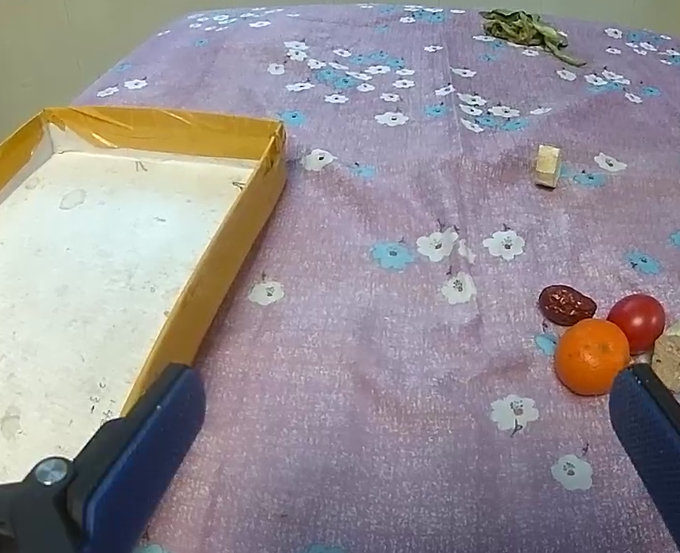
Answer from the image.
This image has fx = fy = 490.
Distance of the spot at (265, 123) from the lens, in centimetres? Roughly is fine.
I'd say 31 centimetres.
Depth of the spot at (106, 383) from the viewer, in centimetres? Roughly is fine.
It's about 22 centimetres away.
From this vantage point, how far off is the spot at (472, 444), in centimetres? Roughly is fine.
The spot at (472, 444) sits about 19 centimetres away.
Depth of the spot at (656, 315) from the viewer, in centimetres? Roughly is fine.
Depth: 20 centimetres.
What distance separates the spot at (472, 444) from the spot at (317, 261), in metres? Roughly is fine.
About 0.13 metres, straight-line.
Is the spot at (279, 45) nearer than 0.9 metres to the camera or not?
Yes.
